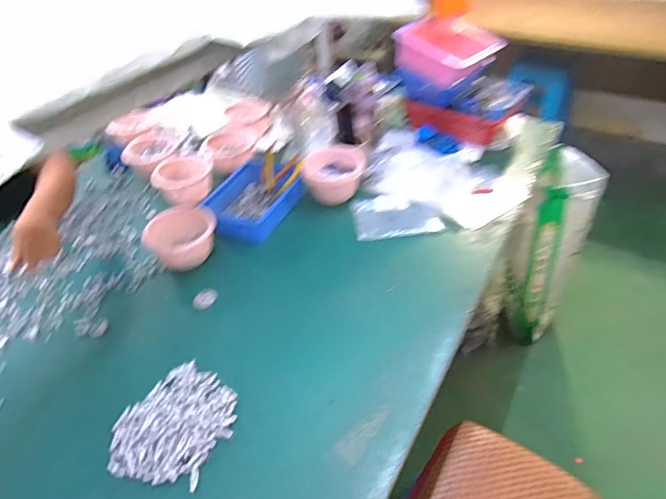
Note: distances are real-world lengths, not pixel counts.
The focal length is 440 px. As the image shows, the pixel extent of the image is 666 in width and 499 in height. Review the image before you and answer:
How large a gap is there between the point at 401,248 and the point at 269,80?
2.271 feet

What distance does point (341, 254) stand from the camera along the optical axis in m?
1.02

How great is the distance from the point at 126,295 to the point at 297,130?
700mm

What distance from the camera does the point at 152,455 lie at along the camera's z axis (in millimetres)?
653

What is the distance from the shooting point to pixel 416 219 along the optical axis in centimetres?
107.5

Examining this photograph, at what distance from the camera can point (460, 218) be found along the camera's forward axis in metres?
1.18

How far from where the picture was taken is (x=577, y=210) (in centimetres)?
141.7

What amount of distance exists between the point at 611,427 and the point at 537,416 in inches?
9.87

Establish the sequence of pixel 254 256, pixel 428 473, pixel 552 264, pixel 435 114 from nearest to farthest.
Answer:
pixel 428 473, pixel 254 256, pixel 435 114, pixel 552 264

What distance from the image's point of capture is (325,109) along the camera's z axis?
138.6 centimetres

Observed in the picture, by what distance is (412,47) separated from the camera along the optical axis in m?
1.20

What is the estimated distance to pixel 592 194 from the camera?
1.38 metres

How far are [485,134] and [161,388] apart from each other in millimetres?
1066

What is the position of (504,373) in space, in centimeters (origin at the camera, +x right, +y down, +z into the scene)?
(63.5, 45.7, 164.7)

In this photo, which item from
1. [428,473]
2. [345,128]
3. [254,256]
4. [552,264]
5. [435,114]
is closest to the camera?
[428,473]

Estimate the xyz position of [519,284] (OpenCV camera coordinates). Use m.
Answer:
(0.676, 0.125, 1.618)

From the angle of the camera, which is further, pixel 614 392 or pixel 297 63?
pixel 614 392

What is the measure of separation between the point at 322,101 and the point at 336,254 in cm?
62.2

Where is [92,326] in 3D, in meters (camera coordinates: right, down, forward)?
(-0.476, 0.152, 0.853)

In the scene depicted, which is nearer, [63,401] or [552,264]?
[63,401]

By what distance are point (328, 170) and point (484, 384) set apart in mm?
1000

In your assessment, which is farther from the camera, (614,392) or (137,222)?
(614,392)

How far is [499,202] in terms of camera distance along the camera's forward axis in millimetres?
1179
